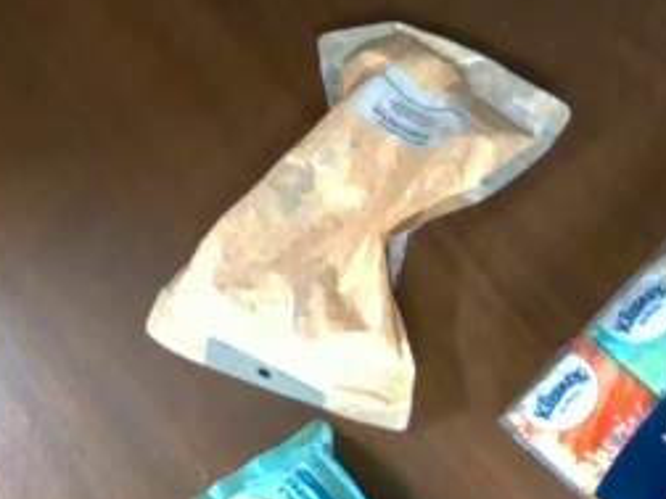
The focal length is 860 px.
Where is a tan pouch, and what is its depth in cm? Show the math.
Location: (273, 310)
Endpoints: (268, 388), (450, 42)
Apparent size = √((450 - 268)² + (388 - 42)²) = 391 px
Real size ≈ 21.5 cm
Distance = focal length × real size / apparent size = 860 × 21.5 / 391 = 47.3 cm
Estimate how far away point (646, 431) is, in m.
0.366
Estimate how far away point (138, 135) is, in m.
0.518
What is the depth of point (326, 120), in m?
0.464
